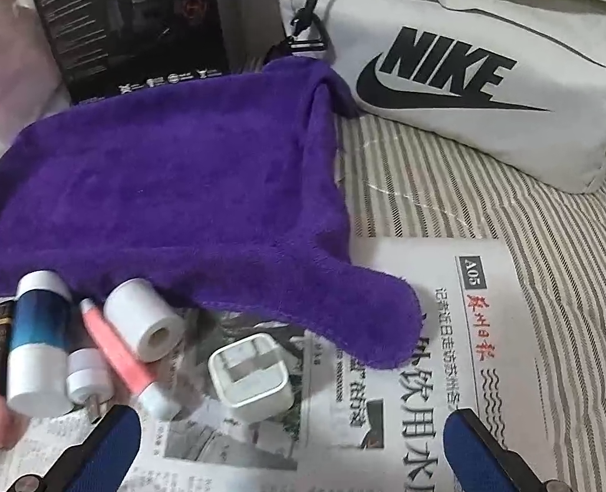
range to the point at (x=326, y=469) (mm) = 125
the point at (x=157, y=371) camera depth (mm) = 159
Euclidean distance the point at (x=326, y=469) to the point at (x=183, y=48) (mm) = 395
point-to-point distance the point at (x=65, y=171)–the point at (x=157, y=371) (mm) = 241
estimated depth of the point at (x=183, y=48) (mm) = 334
